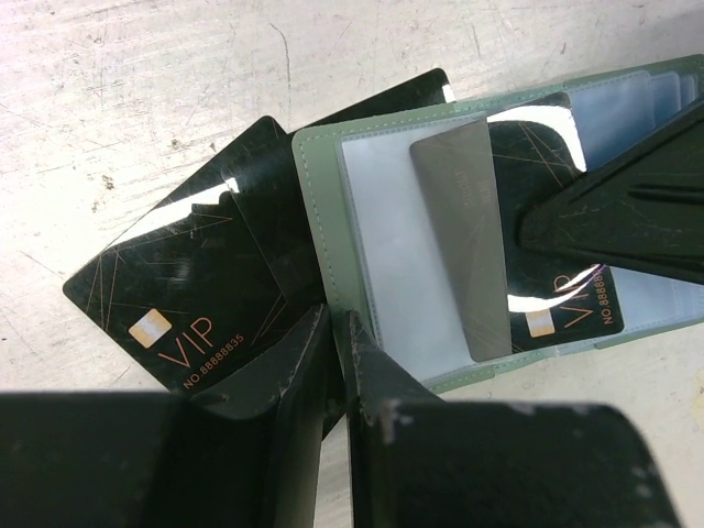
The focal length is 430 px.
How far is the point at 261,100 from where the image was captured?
0.140 meters

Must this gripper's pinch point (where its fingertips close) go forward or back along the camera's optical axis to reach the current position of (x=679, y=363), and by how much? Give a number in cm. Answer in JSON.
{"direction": "forward", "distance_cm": 4.3}

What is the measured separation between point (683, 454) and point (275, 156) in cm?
22.6

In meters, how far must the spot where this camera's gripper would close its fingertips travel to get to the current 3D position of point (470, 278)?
0.049

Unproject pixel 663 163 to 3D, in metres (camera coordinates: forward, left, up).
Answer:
(0.123, -0.090, 0.030)

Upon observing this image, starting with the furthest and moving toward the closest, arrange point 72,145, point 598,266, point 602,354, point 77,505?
point 602,354 → point 598,266 → point 72,145 → point 77,505

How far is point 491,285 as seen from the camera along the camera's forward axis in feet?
0.498

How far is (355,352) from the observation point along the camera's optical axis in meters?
0.102

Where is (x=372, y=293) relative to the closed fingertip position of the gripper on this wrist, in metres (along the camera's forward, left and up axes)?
(-0.001, -0.013, 0.009)

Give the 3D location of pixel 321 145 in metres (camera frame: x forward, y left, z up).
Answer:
(0.141, 0.009, 0.040)

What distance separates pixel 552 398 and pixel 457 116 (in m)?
0.122

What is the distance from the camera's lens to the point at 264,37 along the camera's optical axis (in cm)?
13.7

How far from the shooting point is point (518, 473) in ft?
0.099

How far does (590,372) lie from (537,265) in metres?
0.066

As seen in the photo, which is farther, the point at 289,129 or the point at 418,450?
the point at 289,129

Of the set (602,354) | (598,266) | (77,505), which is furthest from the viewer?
(602,354)

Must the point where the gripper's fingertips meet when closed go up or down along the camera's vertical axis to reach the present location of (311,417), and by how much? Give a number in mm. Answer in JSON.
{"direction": "down", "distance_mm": 23}

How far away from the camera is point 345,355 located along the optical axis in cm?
15.0

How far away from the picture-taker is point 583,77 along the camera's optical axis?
0.156 meters

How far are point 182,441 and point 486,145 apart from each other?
137 mm

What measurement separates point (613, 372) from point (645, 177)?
9.7 centimetres

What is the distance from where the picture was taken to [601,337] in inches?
6.10

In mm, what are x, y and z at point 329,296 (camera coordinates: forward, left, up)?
(147, 7, -9)

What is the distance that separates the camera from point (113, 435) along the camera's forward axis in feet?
0.105

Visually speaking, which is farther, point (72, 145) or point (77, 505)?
point (72, 145)

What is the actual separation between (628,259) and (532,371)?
0.064m
